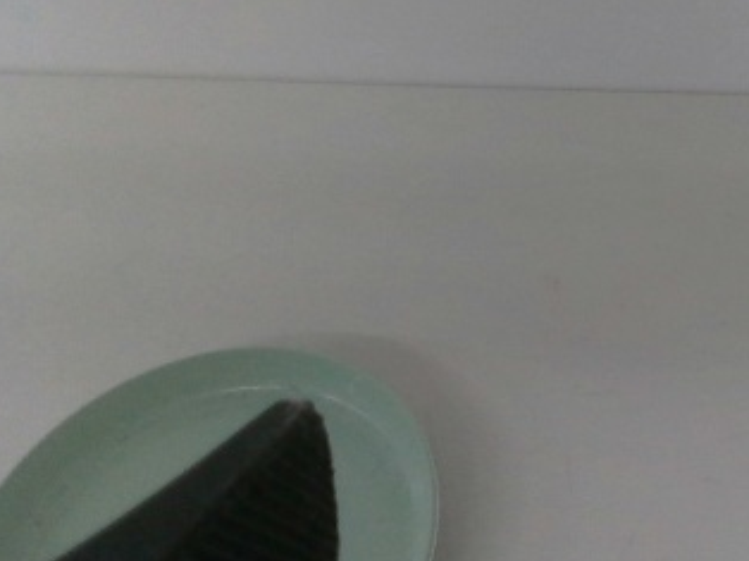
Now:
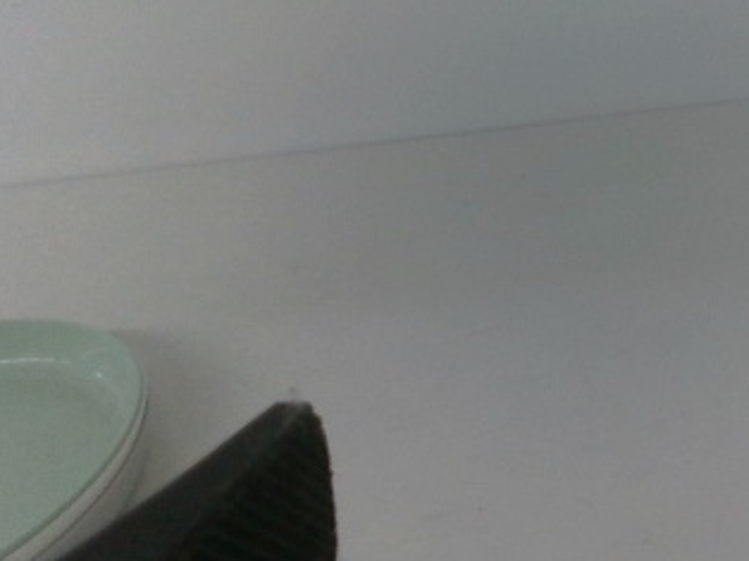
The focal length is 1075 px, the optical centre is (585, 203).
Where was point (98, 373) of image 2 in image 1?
[388, 421]
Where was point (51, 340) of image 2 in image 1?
[340, 372]
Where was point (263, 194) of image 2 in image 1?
[518, 156]
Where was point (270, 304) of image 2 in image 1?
[539, 338]
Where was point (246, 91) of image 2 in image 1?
[505, 37]
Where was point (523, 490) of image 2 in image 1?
out of view
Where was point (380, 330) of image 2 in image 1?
[652, 406]
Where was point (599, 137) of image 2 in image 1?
out of view
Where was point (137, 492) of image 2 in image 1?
out of view
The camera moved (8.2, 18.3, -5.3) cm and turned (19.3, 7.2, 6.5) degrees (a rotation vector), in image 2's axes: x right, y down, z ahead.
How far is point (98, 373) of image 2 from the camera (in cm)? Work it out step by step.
Same point in image 1: (388, 421)
Lens distortion: small
With the camera's turn undone = (388, 421) rotated by (-19.3, -7.2, -6.5) degrees = (257, 893)
Disparity in y = 893 − 373 = 520 px
Pixels from centre = 893 − 203 = 690 px
Depth = (focal length × move down − pixels from centre × move ahead) ÷ disparity = (1075 × 18.3 − 690 × (-5.3)) ÷ 520 = (19672.5 − (-3657)) ÷ 520 = 23329.5 ÷ 520 = 44.9 cm
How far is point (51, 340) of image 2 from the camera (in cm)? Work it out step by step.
Same point in image 1: (340, 372)
Lens distortion: small
With the camera's turn undone = (340, 372) rotated by (-19.3, -7.2, -6.5) degrees = (197, 838)
Disparity in y = 838 − 340 = 498 px
Pixels from centre = 838 − 203 = 635 px
Depth = (focal length × move down − pixels from centre × move ahead) ÷ disparity = (1075 × 18.3 − 635 × (-5.3)) ÷ 498 = (19672.5 − (-3365.5)) ÷ 498 = 23038 ÷ 498 = 46.3 cm
